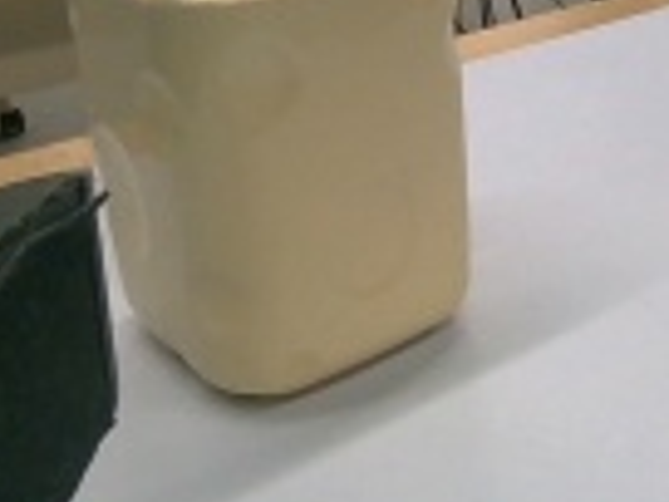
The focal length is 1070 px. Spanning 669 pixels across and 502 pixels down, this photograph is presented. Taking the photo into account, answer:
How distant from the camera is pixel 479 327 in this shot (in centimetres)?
30.9

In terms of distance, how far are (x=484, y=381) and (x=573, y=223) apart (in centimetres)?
9.5

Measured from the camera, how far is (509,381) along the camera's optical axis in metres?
0.285

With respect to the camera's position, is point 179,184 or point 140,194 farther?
point 140,194

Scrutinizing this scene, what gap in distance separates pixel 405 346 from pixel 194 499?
0.246 ft

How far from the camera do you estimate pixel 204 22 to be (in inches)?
9.21

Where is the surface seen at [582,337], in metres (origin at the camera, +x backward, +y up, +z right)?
(-0.300, -0.024, 0.071)

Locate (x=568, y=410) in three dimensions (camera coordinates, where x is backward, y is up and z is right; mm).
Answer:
(-271, -41, 60)

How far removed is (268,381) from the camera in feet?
0.913

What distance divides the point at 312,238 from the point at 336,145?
2.4 centimetres

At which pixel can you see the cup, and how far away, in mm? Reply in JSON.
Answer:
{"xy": [277, 155], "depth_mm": 251}

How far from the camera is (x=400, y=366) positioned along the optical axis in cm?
29.8

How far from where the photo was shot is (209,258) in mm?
265

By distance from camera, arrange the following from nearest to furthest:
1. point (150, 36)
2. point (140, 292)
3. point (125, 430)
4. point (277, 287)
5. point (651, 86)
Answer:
1. point (150, 36)
2. point (277, 287)
3. point (125, 430)
4. point (140, 292)
5. point (651, 86)

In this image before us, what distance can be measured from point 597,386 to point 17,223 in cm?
21.5

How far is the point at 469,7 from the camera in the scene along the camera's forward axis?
1.825m

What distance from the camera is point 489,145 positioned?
1.408 ft

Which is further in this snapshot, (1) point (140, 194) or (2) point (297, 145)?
(1) point (140, 194)
